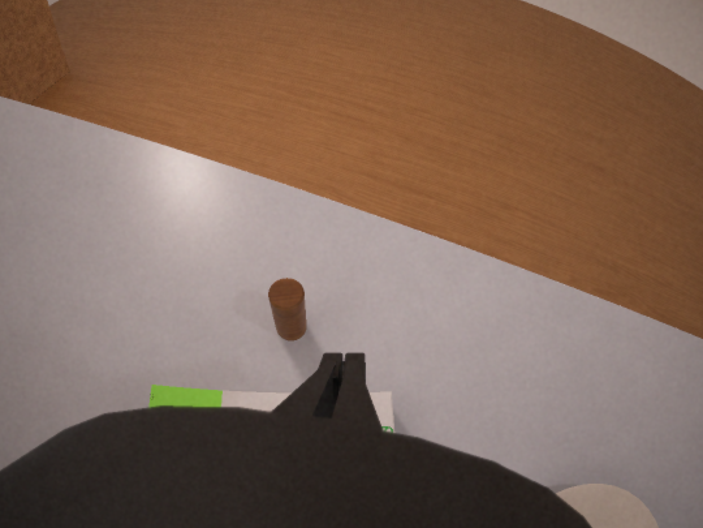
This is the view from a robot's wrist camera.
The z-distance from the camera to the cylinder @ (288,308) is 0.2 m.
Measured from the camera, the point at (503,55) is 2.3 m away.
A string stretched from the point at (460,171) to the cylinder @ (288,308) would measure 1.5 m.
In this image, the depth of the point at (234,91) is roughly 1.8 m.
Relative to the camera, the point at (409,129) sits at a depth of 1.7 m.
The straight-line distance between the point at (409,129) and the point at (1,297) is 1.7 m.
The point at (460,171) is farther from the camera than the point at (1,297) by 1.3 m.
